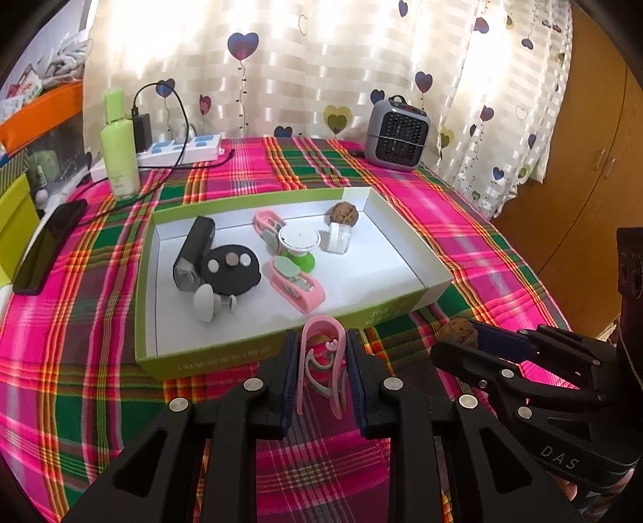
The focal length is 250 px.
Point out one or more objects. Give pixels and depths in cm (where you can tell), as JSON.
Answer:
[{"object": "white-topped green stand", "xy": [299, 245], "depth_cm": 18.8}, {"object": "green bottle", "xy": [119, 151]}, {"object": "wooden cupboard", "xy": [583, 160]}, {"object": "pink clip", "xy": [322, 357]}, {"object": "green-and-white box", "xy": [225, 356], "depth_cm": 13.0}, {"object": "black disc", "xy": [231, 271], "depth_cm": 17.9}]

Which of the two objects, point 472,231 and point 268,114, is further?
point 268,114

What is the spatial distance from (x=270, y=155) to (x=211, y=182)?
0.459ft

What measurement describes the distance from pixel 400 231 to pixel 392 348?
0.124 metres

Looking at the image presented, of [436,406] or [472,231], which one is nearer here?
[436,406]

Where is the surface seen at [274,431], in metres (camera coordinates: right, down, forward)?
(-0.015, 0.049, 0.064)

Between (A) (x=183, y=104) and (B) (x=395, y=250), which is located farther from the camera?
(A) (x=183, y=104)

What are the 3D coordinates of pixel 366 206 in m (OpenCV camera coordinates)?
(0.054, -0.081, 0.287)

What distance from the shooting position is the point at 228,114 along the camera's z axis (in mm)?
418

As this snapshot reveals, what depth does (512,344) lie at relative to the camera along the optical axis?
0.382 feet

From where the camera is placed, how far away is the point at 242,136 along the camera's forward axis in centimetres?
46.6

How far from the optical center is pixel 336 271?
8.70 inches

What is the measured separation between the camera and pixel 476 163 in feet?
2.381

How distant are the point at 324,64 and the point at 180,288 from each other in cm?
53.9

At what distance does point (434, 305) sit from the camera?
0.214 m

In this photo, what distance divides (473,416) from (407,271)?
192 mm

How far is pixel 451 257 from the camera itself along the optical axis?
26.9cm

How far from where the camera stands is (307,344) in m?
0.121
